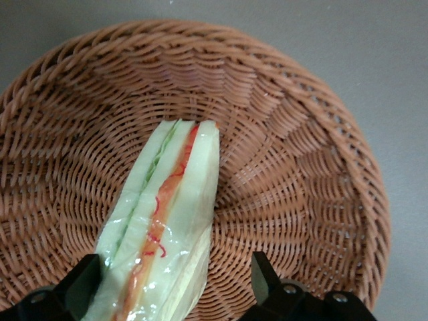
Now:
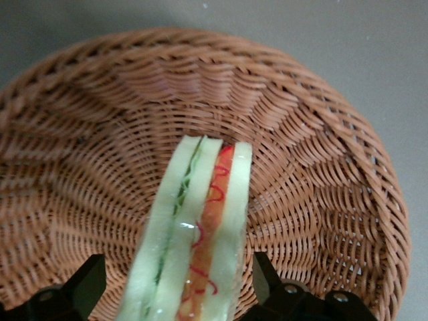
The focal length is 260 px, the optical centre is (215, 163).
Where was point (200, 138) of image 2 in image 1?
[176, 121]
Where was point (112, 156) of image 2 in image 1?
[105, 148]
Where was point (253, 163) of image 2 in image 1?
[231, 140]
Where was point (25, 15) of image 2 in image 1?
[20, 34]
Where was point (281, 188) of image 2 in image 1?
[261, 161]
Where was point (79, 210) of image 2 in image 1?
[82, 201]
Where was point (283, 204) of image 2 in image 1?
[266, 177]
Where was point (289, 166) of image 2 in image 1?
[267, 139]
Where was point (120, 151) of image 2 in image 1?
[111, 142]
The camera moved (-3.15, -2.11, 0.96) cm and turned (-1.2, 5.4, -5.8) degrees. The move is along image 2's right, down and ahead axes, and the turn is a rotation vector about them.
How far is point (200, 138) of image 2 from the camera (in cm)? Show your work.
Match in image 1: (176, 121)
Lens distortion: small
Corrected for the turn = (176, 121) rotated by (1.2, -5.4, 5.8) degrees = (155, 110)
Disparity in x = 155 - 200 = -45 px
Pixels from centre = 155 - 215 = -60 px
Depth = (focal length · move right - pixels from centre · move ahead) / disparity = (260 · (-3.15) - (-60) · 0.96) / (-45) = (-819 - (-57.6)) / (-45) = -761.4 / (-45) = 16.9 cm
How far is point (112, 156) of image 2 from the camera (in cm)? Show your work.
Match in image 1: (105, 148)
Lens distortion: small
Corrected for the turn = (105, 148) rotated by (1.2, -5.4, 5.8) degrees = (77, 129)
Disparity in x = 77 - 112 = -35 px
Pixels from centre = 77 - 215 = -138 px
Depth = (focal length · move right - pixels from centre · move ahead) / disparity = (260 · (-3.15) - (-138) · 0.96) / (-35) = (-819 - (-132.48)) / (-35) = -686.52 / (-35) = 19.6 cm
